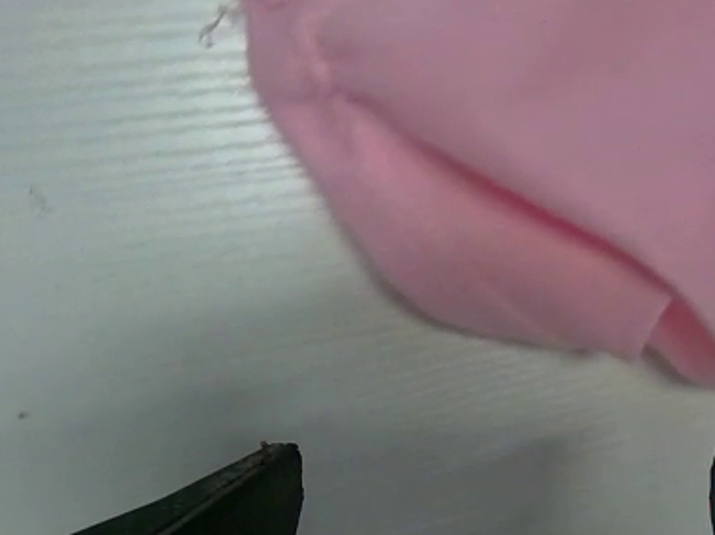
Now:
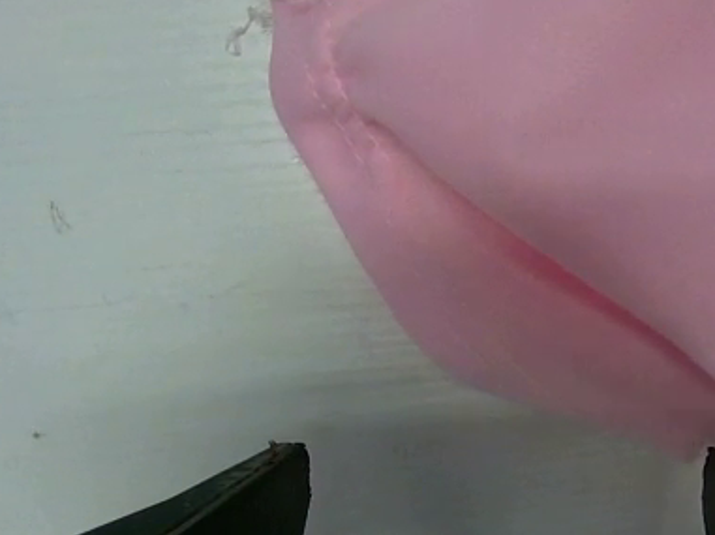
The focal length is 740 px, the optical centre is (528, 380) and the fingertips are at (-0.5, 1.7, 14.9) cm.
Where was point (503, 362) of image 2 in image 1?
[483, 294]
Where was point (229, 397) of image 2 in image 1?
[212, 363]
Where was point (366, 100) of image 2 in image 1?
[350, 80]
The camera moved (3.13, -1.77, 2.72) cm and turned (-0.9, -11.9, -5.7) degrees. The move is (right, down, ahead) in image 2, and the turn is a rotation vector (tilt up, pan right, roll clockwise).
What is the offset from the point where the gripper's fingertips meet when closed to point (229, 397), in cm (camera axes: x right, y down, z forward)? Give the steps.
In image 1: (212, 363)
Lens distortion: small
Without the rotation = (212, 363) rotated by (0.9, 11.9, 5.7) degrees = (384, 331)
Shift in x = 384 − 229 = 155 px
Pixels from centre = 384 − 528 = -144 px
Depth = (focal length × move right − pixels from centre × move ahead) / shift = (740 × 3.13 − (-144) × 2.72) / 155 = (2316.2 − (-391.68)) / 155 = 2707.88 / 155 = 17.5 cm
Right of the camera = (x − centre x) × depth / focal length = (229 − 528) × 17.5 / 740 = -7.1 cm
Down from the camera = (y − centre y) × depth / focal length = (397 − 380) × 17.5 / 740 = 0.4 cm
From the fingertips = (right, down, depth) − fingertips = (-7.1, 0.4, 17.5) − (-0.5, 1.7, 14.9) = (-6.6, -1.3, 2.6) cm
Between the fingers? no
